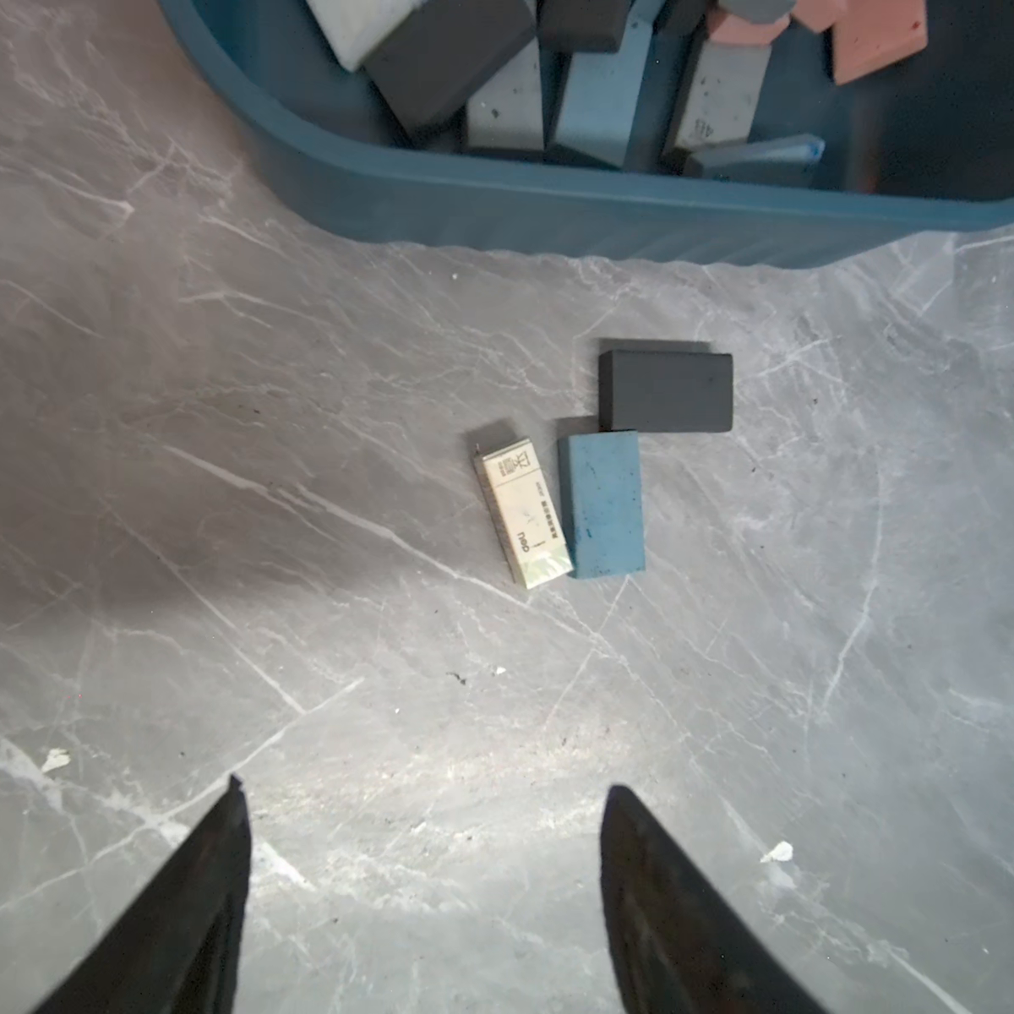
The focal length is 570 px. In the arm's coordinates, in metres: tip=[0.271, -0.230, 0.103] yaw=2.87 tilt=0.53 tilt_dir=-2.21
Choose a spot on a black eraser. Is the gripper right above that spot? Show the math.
Black eraser: at (665, 392)
Where the gripper would land: (374, 672)
Gap right in the picture ≈ 0.095 m
Gap up in the picture ≈ 0.085 m
Picture right, in the arm's axes = (cos(yaw), sin(yaw)) = (cos(2.87), sin(2.87)) = (-0.963, 0.268)
Picture up, in the arm's axes = (-sin(yaw), cos(yaw)) = (-0.268, -0.963)
Move = gap right · picture right + gap up · picture up = 0.095 · (-0.963, 0.268) + 0.085 · (-0.268, -0.963) = (-0.114, -0.056) m
New position = tip + move = (0.271, -0.230) + (-0.114, -0.056) = (0.157, -0.286) m
Distance to move = √((-0.114)² + (-0.056)²) = 0.127 m
Lined up (within 0.02 m)? 0.127 ≥ 0.02, so no
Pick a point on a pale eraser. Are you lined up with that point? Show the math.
Pale eraser: at (508, 470)
Where the gripper would land: (374, 672)
Gap right in the picture ≈ 0.040 m
Gap up in the picture ≈ 0.060 m
Picture right, in the arm's axes = (cos(yaw), sin(yaw)) = (cos(2.87), sin(2.87)) = (-0.963, 0.268)
Picture up, in the arm's axes = (-sin(yaw), cos(yaw)) = (-0.268, -0.963)
Move = gap right · picture right + gap up · picture up = 0.040 · (-0.963, 0.268) + 0.060 · (-0.268, -0.963) = (-0.055, -0.047) m
New position = tip + move = (0.271, -0.230) + (-0.055, -0.047) = (0.216, -0.277) m
Distance to move = √((-0.055)² + (-0.047)²) = 0.072 m
Lined up (within 0.02 m)? 0.072 ≥ 0.02, so no
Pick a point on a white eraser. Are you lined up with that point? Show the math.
White eraser: at (356, 40)
Where the gripper would land: (374, 672)
Gap right in the picture ≈ -0.007 m
Gap up in the picture ≈ 0.178 m
Picture right, in the arm's axes = (cos(yaw), sin(yaw)) = (cos(2.87), sin(2.87)) = (-0.963, 0.268)
Picture up, in the arm's axes = (-sin(yaw), cos(yaw)) = (-0.268, -0.963)
Move = gap right · picture right + gap up · picture up = -0.007 · (-0.963, 0.268) + 0.178 · (-0.268, -0.963) = (-0.041, -0.173) m
New position = tip + move = (0.271, -0.230) + (-0.041, -0.173) = (0.230, -0.403) m
Distance to move = √((-0.041)² + (-0.173)²) = 0.178 m
Lined up (within 0.02 m)? 0.178 ≥ 0.02, so no
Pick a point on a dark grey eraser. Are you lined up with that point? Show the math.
Dark grey eraser: at (457, 40)
Where the gripper would land: (374, 672)
Gap right in the picture ≈ 0.021 m
Gap up in the picture ≈ 0.175 m
Picture right, in the arm's axes = (cos(yaw), sin(yaw)) = (cos(2.87), sin(2.87)) = (-0.963, 0.268)
Picture up, in the arm's axes = (-sin(yaw), cos(yaw)) = (-0.268, -0.963)
Move = gap right · picture right + gap up · picture up = 0.021 · (-0.963, 0.268) + 0.175 · (-0.268, -0.963) = (-0.067, -0.163) m
New position = tip + move = (0.271, -0.230) + (-0.067, -0.163) = (0.204, -0.393) m
Distance to move = √((-0.067)² + (-0.163)²) = 0.176 m
Lined up (within 0.02 m)? 0.176 ≥ 0.02, so no
